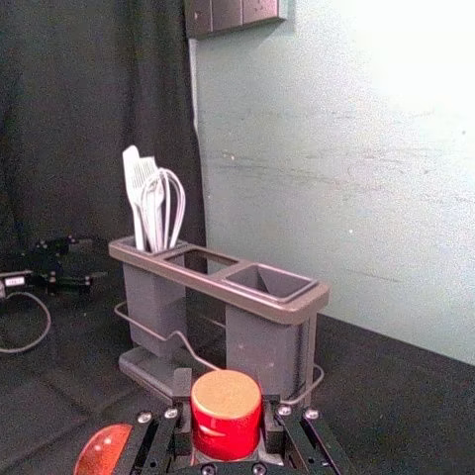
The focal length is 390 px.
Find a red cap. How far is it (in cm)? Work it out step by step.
Pixel: (225, 396)
Edges: (193, 415), (259, 415)
Size in the image = 259 − 193 = 66 px
Real size ≈ 2.3 cm
Depth = focal length × real size ÷ size in the image = 390 × 2.3 ÷ 66 = 13.6 cm
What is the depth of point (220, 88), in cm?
97.5
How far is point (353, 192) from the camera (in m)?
0.81
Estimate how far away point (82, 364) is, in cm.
48.9
